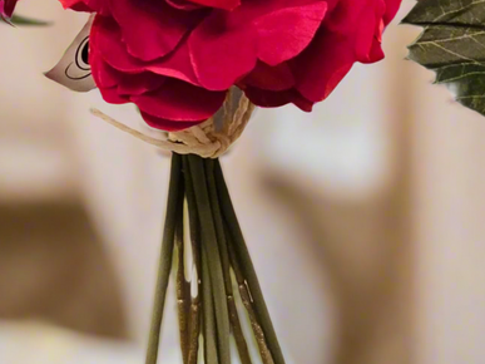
Q1. What is the depth value of the white tag @ (75, 64)?
A1. 517mm

Q2. The green stem @ (157, 323) — depth?
A2. 550mm

Q3. how long the twine wrap @ (202, 133) in real life
A3. 64mm

Q4. distance camera the twine wrap @ (202, 133)
A4. 516mm

Q5. Tell me the distance between the camera and the bundled stem @ (214, 326).
A5. 538mm

